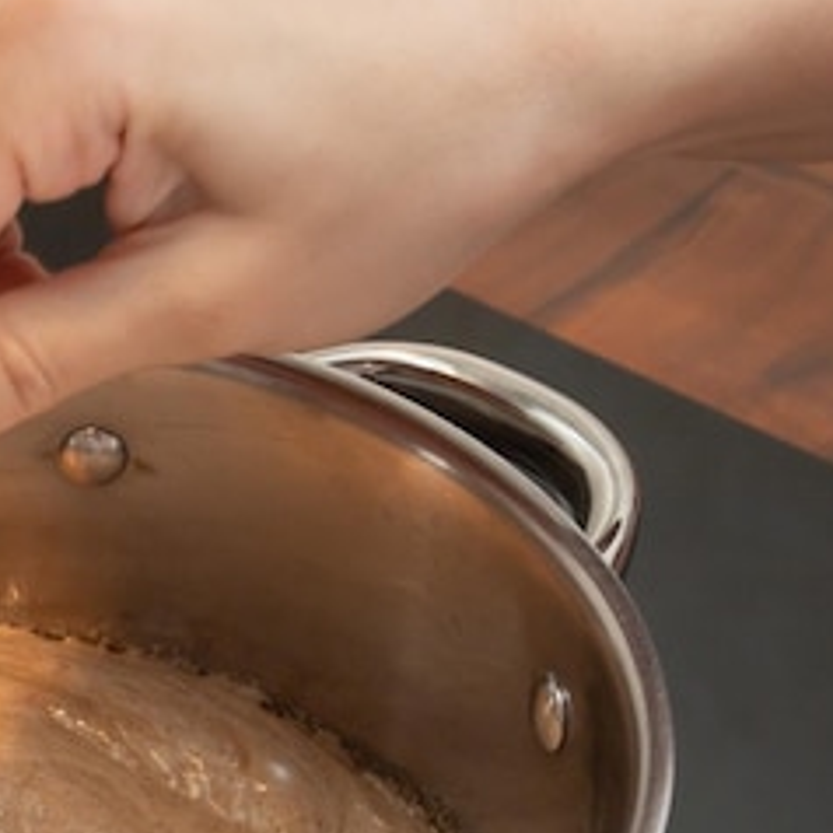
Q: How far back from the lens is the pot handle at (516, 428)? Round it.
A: 73 cm
